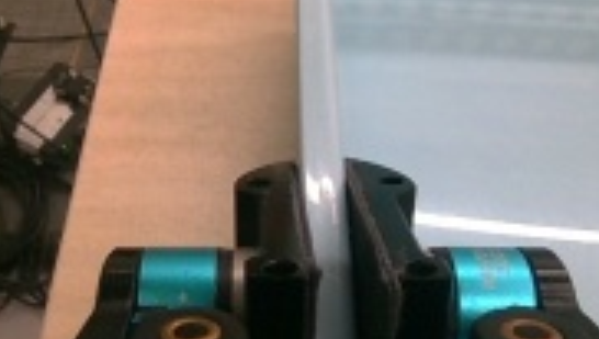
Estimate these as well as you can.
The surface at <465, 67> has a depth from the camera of 24.1 centimetres.
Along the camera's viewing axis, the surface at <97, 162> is 22.6 centimetres out.
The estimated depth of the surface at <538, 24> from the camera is 25.7 centimetres.
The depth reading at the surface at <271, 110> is 24.8 centimetres.
